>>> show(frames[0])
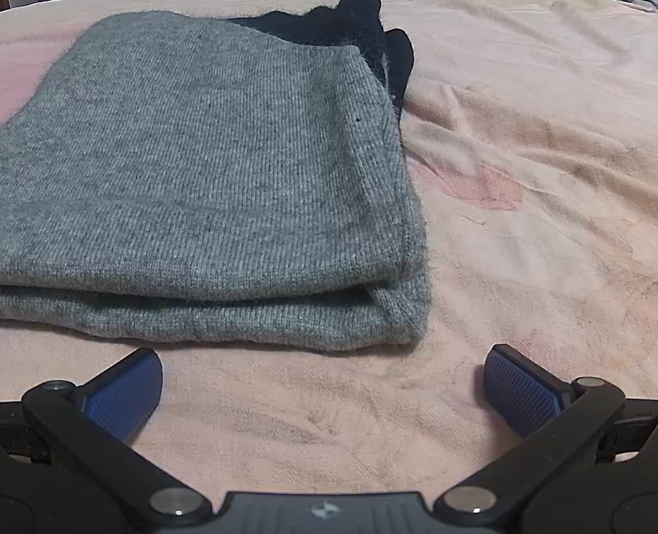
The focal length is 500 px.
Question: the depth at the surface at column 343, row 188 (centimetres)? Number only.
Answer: 17.5

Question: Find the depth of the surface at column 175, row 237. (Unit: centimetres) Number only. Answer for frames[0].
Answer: 16.2

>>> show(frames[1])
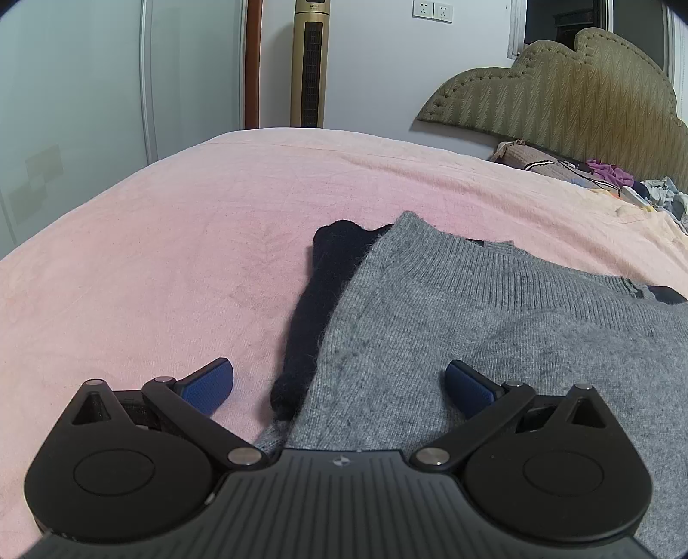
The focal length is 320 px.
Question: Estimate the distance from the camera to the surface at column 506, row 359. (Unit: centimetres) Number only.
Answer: 13.6

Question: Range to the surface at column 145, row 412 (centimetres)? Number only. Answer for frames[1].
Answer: 8.0

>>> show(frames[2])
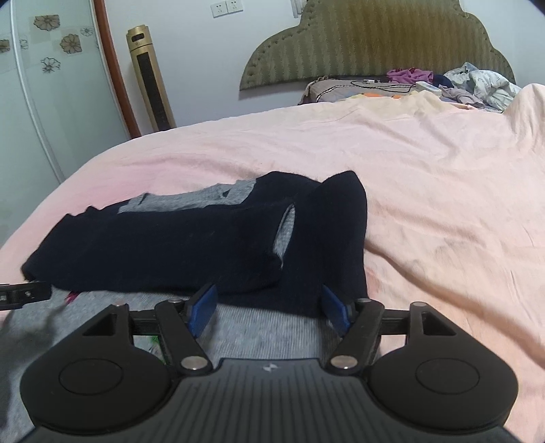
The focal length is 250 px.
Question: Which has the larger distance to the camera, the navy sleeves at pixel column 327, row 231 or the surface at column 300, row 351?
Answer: navy sleeves at pixel column 327, row 231

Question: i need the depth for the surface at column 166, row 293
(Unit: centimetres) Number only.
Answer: 19.8

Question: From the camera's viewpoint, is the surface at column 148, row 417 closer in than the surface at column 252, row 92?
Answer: Yep

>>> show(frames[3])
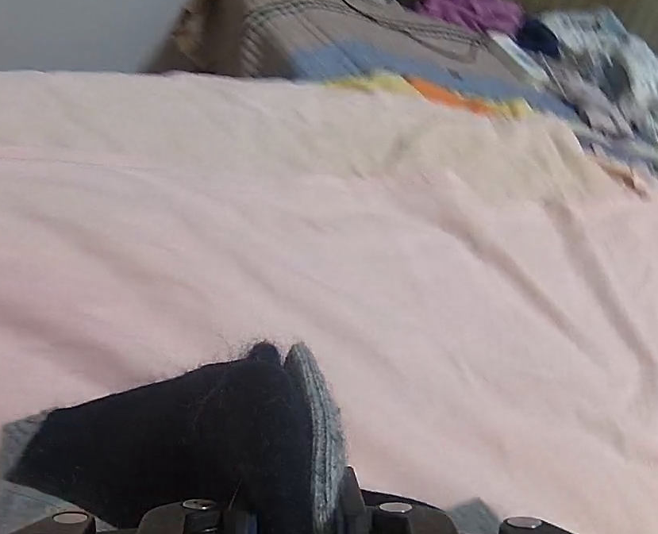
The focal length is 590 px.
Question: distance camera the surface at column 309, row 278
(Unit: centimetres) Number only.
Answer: 36.4

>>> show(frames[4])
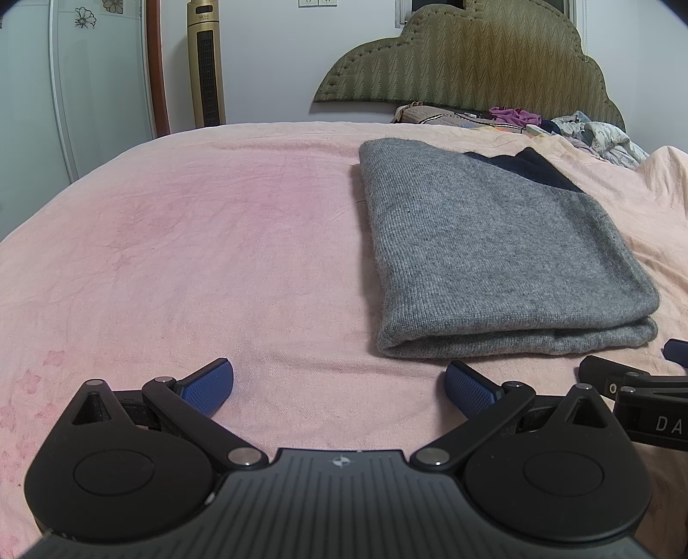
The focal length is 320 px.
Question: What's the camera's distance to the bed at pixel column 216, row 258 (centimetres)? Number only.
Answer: 23.0

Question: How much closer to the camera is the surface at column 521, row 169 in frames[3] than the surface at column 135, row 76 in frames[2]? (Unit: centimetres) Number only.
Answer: 60.9

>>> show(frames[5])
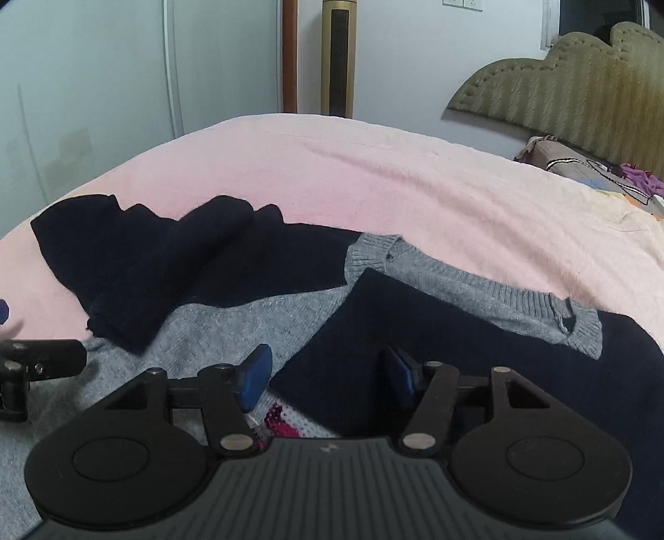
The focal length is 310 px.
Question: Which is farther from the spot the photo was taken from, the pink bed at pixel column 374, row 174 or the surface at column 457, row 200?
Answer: pink bed at pixel column 374, row 174

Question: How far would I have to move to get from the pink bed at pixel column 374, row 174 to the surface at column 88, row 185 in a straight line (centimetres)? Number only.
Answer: 41.4

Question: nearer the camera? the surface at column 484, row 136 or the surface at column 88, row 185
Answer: surface at column 88, row 185

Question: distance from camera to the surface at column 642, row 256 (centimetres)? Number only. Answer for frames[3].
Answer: 53.1

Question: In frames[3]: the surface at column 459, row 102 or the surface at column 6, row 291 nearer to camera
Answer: surface at column 6, row 291

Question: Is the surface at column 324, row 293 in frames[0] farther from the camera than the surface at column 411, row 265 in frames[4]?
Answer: Nope

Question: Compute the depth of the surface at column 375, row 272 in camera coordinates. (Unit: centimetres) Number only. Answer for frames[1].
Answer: 15.2

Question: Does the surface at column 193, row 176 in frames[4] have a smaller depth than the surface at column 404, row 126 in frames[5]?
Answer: Yep

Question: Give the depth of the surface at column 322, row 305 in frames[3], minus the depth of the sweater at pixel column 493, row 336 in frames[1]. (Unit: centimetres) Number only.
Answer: 19.5

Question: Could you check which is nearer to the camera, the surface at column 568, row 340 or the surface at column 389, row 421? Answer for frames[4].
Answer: surface at column 389, row 421

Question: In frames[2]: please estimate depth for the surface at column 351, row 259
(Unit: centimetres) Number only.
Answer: 17.6

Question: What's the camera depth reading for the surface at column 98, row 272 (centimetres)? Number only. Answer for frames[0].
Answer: 15.0

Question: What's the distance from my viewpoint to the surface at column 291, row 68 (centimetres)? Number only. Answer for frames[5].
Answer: 120.7

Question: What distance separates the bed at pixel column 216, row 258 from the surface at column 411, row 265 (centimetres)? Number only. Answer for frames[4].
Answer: 14.4

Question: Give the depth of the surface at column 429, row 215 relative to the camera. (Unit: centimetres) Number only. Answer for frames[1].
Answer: 29.4

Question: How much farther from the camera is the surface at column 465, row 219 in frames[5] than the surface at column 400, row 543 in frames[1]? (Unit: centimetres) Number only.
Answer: 24.3

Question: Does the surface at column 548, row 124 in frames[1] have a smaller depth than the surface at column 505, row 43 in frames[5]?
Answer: Nope

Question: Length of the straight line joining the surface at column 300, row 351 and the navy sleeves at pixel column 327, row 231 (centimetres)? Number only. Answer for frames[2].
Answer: 9.6

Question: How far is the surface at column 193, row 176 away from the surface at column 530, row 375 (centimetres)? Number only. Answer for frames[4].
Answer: 40.4

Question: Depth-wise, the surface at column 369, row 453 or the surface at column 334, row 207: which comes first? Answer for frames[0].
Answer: surface at column 369, row 453

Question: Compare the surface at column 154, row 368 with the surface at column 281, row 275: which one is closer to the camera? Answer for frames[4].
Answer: surface at column 154, row 368

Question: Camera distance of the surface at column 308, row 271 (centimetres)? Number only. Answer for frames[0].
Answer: 15.2

